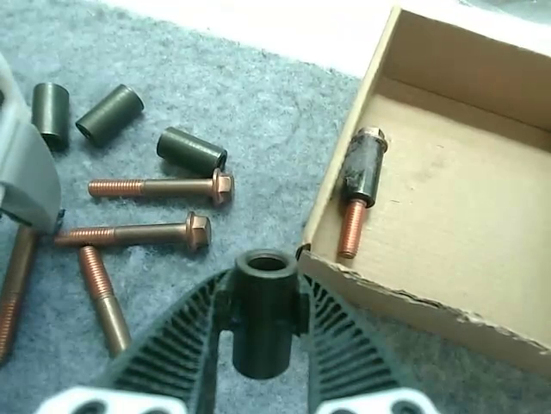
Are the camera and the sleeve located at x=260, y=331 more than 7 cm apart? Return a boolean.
True
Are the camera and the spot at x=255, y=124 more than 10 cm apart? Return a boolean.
True
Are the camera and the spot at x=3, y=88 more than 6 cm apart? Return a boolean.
True
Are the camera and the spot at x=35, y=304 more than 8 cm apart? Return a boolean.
True
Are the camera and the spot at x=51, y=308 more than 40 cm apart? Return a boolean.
False
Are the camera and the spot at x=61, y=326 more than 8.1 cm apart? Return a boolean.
True
